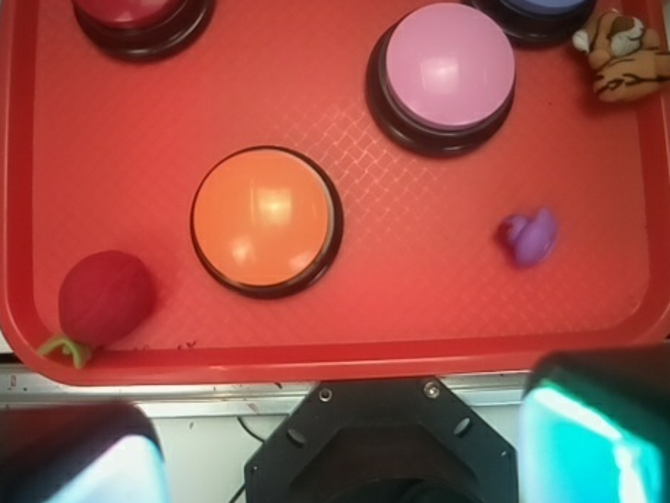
Input: If I'm looking through this camera, how far away is the surface at (118, 179)?
Output: 28.7 cm
Input: The surface at (372, 66) is how far from the camera?
Output: 27.5 cm
Input: Distance between the surface at (269, 19) and the surface at (507, 371) please
Output: 25.6 cm
Input: The surface at (444, 154) closer than 40 cm to the lens?
Output: yes
Input: How far off is the surface at (609, 133) from whoever took this picture?
Output: 29.1 cm
Input: how far is the surface at (372, 66) from the surface at (444, 154) in real life
Output: 6.7 cm
